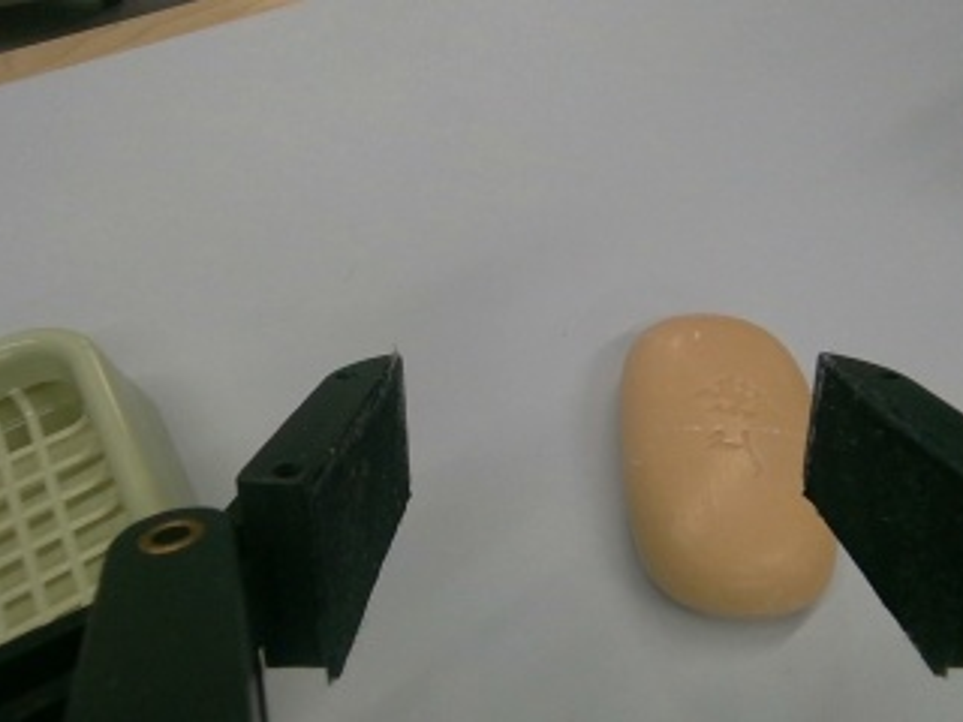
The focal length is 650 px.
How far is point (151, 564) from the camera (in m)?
0.06
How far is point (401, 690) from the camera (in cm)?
15.7
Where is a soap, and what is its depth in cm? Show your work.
Position in the image: (720, 458)
Edges: (693, 313), (747, 618)
Apparent size = sqrt((747 - 693)^2 + (618 - 313)^2) = 310 px
Physical size: about 8.8 cm
Distance = focal length * physical size / apparent size = 650 * 8.8 / 310 = 18.5 cm
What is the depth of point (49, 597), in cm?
15.4
